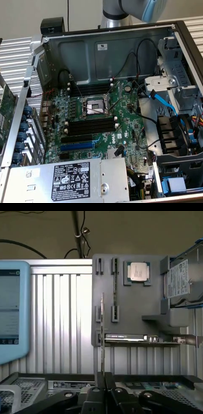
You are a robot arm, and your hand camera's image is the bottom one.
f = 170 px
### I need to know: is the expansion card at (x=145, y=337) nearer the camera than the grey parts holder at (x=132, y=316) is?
yes

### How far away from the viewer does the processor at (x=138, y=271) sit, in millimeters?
387 millimeters

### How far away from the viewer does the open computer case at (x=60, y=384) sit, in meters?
0.364 meters

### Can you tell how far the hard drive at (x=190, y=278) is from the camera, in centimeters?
30.0 centimeters

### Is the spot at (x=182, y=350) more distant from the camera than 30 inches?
no

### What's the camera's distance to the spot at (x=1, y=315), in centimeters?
34.5 centimeters

